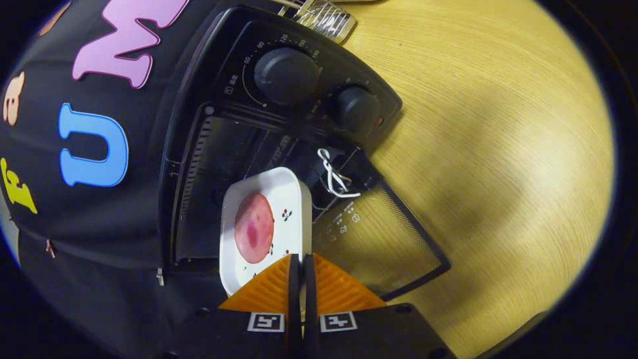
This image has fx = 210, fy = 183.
Which one's further back, the point at (344, 305) or the point at (397, 155)?
The point at (397, 155).
What's the distance from my viewpoint to the point at (378, 18)? (in mm) A rough figure will do. Spell it out.
Two hundred thirty millimetres.
Less than 300 millimetres from the camera: is that where the point at (347, 126) is?
Yes.
Who's closer to the camera, the point at (410, 140) or the point at (186, 34)?
The point at (410, 140).
what depth is the point at (158, 82) at
(in mm) A rough figure will do. Spell it out.
Four hundred thirty-four millimetres.
How much distance lies between the point at (186, 34) and the point at (397, 155), point to point? (in mm) A rough figure will do. Spell it out.
Six hundred fifty-two millimetres.
Give me the direct distance from the point at (158, 82) to the point at (378, 18). (in mm) A rough figure will do. Spell it out.
Six hundred two millimetres.
